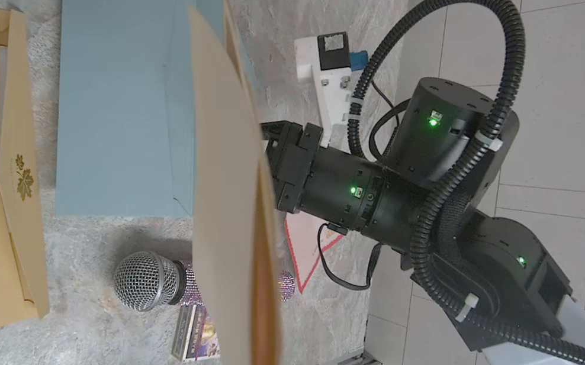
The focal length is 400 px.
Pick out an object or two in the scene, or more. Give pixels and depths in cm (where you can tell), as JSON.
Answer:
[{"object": "folded cream letter paper", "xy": [232, 200]}, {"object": "light blue envelope", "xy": [121, 70], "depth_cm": 33.7}]

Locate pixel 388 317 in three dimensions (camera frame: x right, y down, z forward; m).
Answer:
(0.182, 0.247, 0.790)

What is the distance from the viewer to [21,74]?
277mm

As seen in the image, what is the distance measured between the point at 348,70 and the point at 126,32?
19.7 centimetres

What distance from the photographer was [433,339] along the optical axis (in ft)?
2.421

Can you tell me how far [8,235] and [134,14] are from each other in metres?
0.200

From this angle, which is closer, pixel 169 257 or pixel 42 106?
pixel 42 106

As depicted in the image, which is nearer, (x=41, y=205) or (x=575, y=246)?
(x=41, y=205)

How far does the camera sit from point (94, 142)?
12.80 inches

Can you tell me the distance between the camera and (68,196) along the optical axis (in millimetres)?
314

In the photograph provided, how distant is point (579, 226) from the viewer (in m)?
0.621

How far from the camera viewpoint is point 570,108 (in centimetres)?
63.3

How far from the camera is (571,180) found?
63.0 centimetres

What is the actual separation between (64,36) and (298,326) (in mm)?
456

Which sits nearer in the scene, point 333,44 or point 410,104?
point 410,104

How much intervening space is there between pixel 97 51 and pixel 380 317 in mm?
684

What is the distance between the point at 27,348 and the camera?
301 millimetres

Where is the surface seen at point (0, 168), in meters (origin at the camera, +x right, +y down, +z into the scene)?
(-0.210, -0.009, 0.268)
